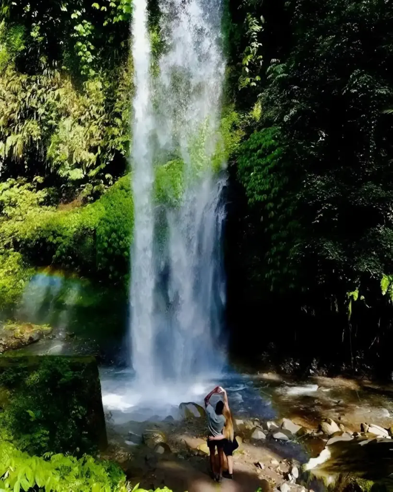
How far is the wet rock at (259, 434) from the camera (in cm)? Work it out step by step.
Edge pixels: (251, 435), (265, 435)
Physical size ≈ 21.9 cm
Apparent size = 265 − 251 = 14 px
Focal length ≈ 380 px
Distance = focal length × physical size / apparent size = 380 × 21.9 / 14 = 594.4 cm
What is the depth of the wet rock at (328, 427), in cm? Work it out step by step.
Edge pixels: (320, 430), (337, 423)
Physical size ≈ 26.5 cm
Apparent size = √((337 − 320)² + (430 − 423)²) = 18 px
Distance = focal length × physical size / apparent size = 380 × 26.5 / 18 = 559.4 cm
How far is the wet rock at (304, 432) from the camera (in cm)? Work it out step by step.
Edge pixels: (296, 434), (311, 431)
Physical size ≈ 23.4 cm
Apparent size = √((311 − 296)² + (434 − 431)²) = 15 px
Distance = focal length × physical size / apparent size = 380 × 23.4 / 15 = 592.8 cm
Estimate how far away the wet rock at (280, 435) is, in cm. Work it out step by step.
Edge pixels: (272, 435), (289, 437)
Physical size ≈ 25.1 cm
Apparent size = √((289 − 272)² + (437 − 435)²) = 17 px
Distance = focal length × physical size / apparent size = 380 × 25.1 / 17 = 561.1 cm
